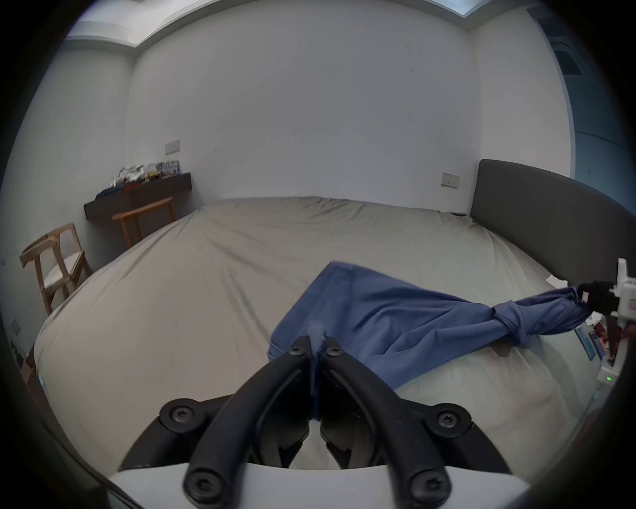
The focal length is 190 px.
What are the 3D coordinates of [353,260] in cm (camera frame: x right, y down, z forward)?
(9.9, 1.4, 51.6)

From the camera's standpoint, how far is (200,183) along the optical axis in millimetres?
1229

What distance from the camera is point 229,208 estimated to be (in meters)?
1.01

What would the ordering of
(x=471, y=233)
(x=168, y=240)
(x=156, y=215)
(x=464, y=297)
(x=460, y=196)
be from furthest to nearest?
(x=460, y=196) → (x=156, y=215) → (x=471, y=233) → (x=168, y=240) → (x=464, y=297)

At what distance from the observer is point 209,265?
45.8 centimetres

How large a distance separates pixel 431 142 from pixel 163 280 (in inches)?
63.36

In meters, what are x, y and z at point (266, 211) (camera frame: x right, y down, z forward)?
(-0.269, -0.231, 0.944)

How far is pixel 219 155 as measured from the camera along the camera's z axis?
1.13 meters

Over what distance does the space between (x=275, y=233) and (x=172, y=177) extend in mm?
1059

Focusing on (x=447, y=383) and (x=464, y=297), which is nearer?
(x=447, y=383)

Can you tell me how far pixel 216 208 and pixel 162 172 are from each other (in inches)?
26.90

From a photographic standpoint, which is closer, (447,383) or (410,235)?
(447,383)

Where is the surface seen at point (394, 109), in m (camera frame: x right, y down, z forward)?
(0.504, -0.975, 0.942)

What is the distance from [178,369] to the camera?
19.9 centimetres

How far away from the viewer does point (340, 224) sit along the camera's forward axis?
79.2 centimetres

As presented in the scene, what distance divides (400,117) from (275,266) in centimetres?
126.3

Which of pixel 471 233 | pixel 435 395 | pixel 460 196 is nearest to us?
pixel 435 395

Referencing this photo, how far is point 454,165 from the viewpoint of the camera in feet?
3.52

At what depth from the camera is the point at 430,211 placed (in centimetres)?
117.3

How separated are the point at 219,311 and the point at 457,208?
1661 mm

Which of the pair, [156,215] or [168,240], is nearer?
[168,240]

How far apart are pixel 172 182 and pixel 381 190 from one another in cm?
149.3

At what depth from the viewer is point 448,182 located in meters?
1.14
